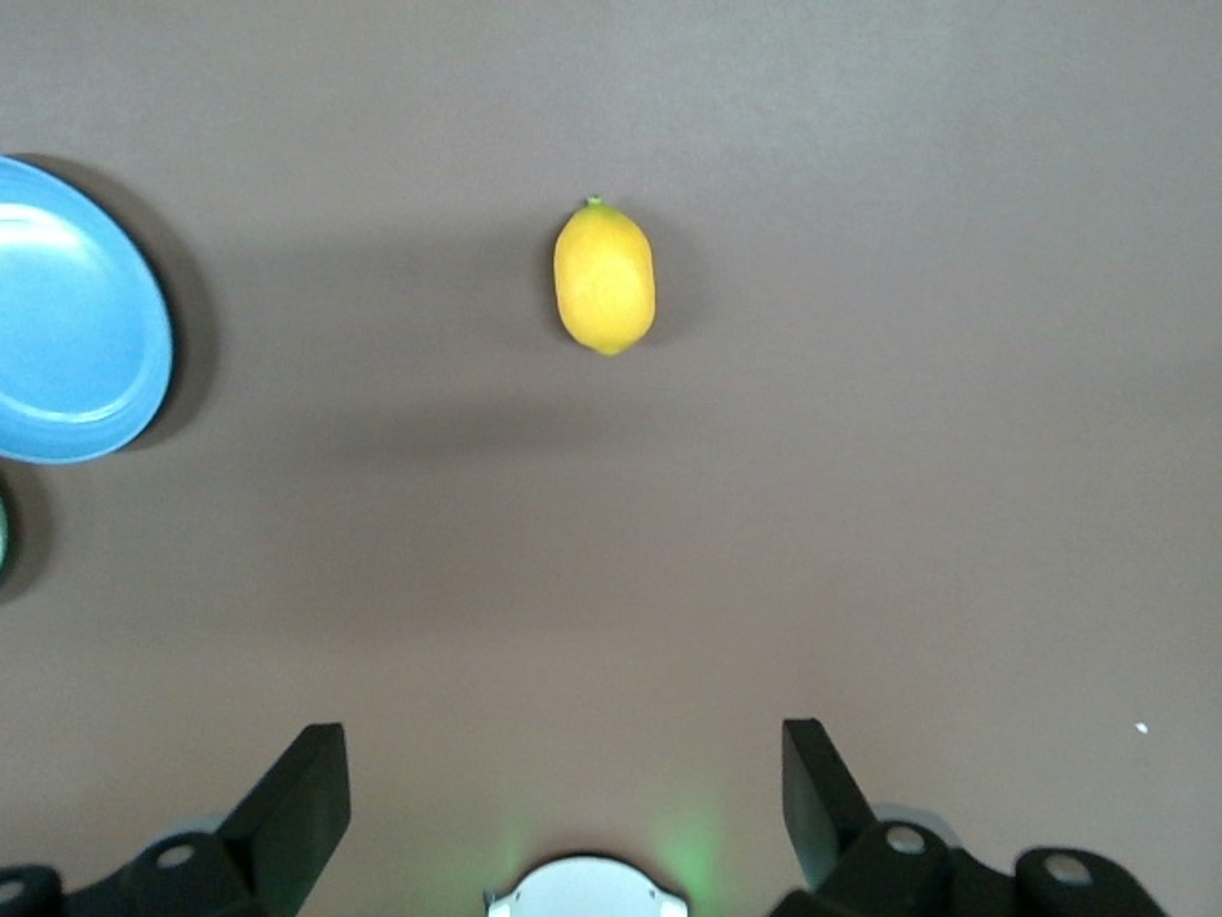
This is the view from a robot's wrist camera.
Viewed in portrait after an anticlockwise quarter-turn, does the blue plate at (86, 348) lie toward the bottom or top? bottom
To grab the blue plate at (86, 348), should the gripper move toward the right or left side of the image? left
